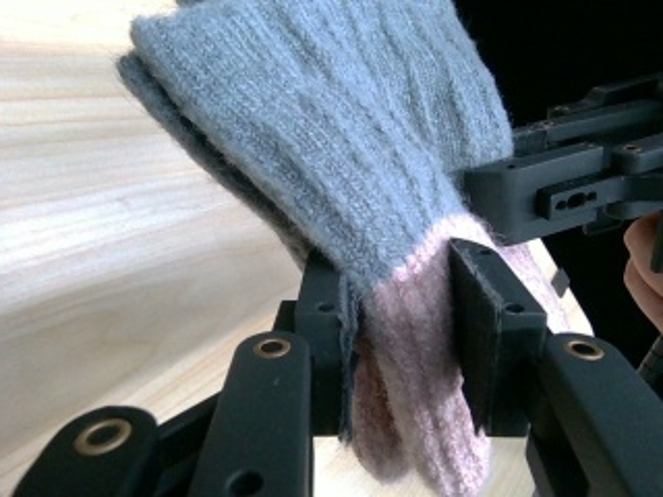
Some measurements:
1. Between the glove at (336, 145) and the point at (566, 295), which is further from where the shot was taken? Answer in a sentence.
Of the point at (566, 295) and the glove at (336, 145), the camera is farther from the point at (566, 295).
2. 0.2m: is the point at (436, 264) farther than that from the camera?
No
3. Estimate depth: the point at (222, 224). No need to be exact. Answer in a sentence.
The depth of the point at (222, 224) is 0.26m.
